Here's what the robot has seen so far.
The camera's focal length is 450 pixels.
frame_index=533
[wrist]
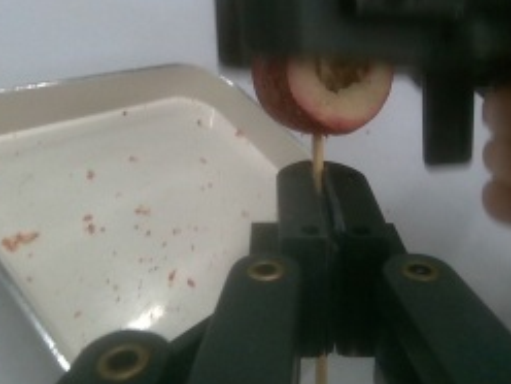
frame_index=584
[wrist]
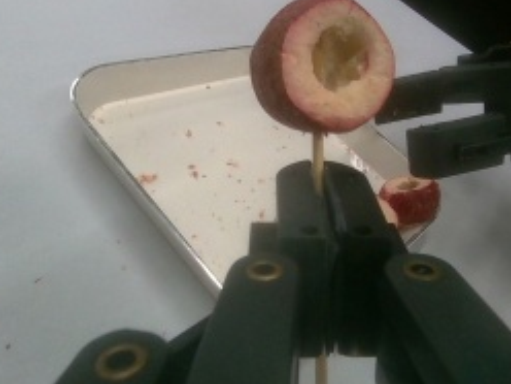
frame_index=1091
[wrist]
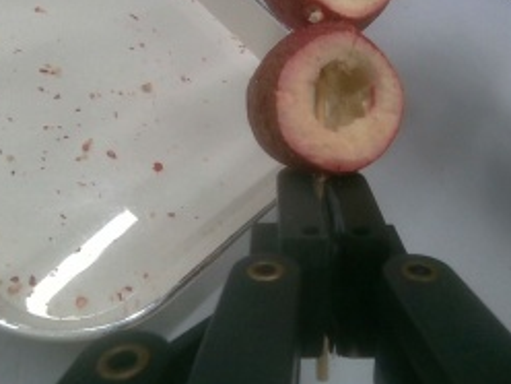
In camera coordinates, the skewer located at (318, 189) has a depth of 99 millimeters.
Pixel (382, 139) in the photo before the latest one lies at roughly 255 millimeters from the camera.
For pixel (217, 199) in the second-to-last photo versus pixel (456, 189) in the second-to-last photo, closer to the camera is pixel (217, 199) in the second-to-last photo.
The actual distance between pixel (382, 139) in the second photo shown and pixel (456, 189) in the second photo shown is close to 73 millimeters.
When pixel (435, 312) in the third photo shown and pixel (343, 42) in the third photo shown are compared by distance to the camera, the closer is pixel (435, 312) in the third photo shown.
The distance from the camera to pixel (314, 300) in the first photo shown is 79 millimeters.
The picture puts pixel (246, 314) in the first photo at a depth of 62 millimeters.
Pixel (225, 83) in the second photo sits 264 millimeters from the camera.
